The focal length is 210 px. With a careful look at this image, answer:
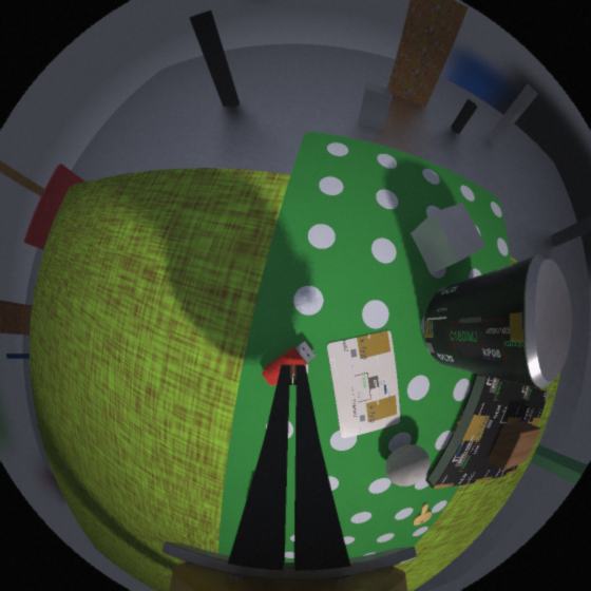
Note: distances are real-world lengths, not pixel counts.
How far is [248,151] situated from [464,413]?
1708 millimetres

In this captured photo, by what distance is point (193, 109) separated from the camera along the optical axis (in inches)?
56.73

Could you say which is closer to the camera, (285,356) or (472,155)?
(285,356)

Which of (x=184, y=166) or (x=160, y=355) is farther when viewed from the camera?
(x=184, y=166)

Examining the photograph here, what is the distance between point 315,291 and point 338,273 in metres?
0.024

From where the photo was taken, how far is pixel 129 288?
0.582ft

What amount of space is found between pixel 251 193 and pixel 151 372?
0.201 meters

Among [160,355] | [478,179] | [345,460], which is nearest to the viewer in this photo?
[345,460]

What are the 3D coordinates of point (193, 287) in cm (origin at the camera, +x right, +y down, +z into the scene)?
(-9.1, -0.7, 17.3)

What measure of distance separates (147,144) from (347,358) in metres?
2.608

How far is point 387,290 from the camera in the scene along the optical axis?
6.43 inches

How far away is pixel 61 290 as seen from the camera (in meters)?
0.188

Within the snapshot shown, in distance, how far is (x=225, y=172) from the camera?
0.190 meters

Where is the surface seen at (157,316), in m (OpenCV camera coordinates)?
(-0.132, 0.020, 0.171)

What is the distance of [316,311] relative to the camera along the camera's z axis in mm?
164

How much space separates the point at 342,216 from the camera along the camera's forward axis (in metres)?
0.174

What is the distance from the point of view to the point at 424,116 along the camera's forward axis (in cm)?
128.9
